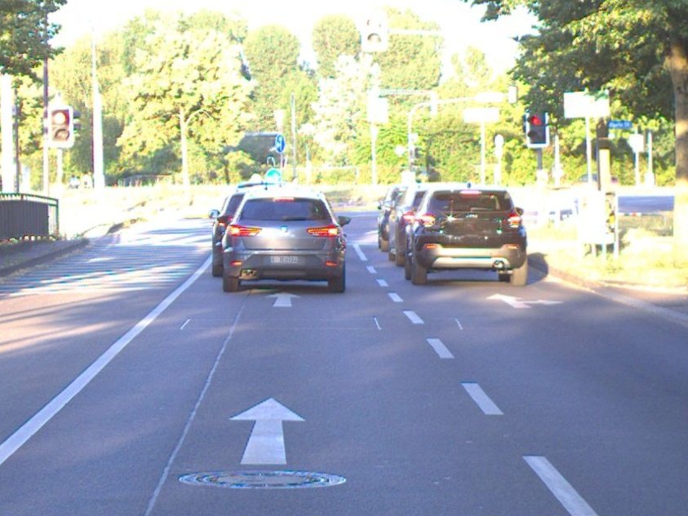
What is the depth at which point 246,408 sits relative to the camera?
64.0 feet

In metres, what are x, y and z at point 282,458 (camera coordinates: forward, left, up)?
(15.93, 0.35, -1.12)

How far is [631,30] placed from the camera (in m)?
43.3

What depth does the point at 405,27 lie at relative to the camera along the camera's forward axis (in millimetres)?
70534

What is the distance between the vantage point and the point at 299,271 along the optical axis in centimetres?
3911

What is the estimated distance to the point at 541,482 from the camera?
1481 cm

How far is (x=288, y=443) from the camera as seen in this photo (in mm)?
16836

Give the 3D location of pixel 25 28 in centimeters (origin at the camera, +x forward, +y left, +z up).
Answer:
(5097, 576, 412)

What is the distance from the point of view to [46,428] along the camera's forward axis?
17715 millimetres

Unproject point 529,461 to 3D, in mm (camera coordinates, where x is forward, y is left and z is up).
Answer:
(16016, -1050, -1144)

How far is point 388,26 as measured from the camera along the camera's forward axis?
70552 millimetres

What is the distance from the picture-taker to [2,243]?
1875 inches
